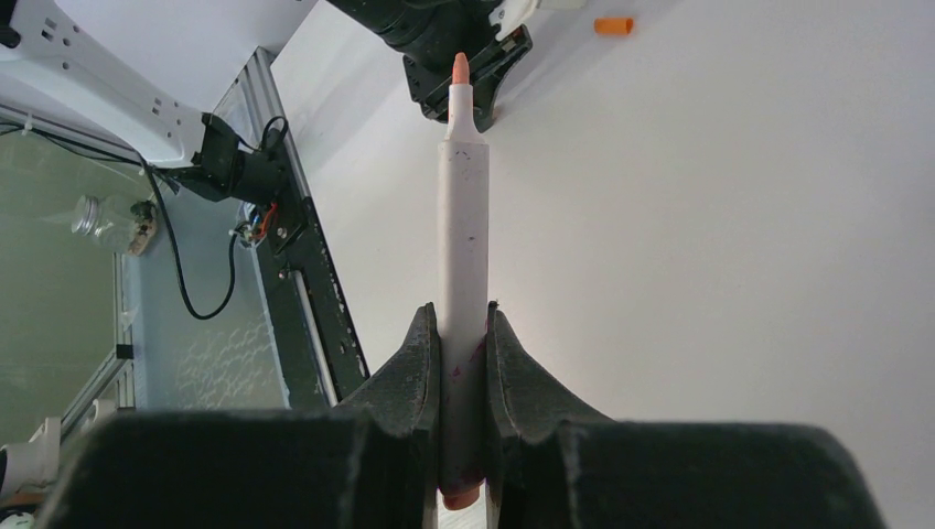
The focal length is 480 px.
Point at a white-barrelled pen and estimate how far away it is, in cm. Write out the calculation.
Location: (463, 231)
Endpoints: (440, 281), (488, 281)
Size in pixels = 488 − 440 = 48 px
Actual size ≈ 1.1 cm
Distance from the camera = focal length × actual size ÷ size in pixels = 480 × 1.1 ÷ 48 = 11.0 cm
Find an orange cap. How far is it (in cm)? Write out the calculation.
Location: (613, 24)
Endpoints: (593, 27), (633, 27)
Size in pixels = 633 − 593 = 40 px
Actual size ≈ 3.3 cm
Distance from the camera = focal length × actual size ÷ size in pixels = 480 × 3.3 ÷ 40 = 39.6 cm
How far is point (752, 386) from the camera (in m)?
0.283
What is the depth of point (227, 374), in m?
0.631
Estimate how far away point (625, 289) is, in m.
0.341
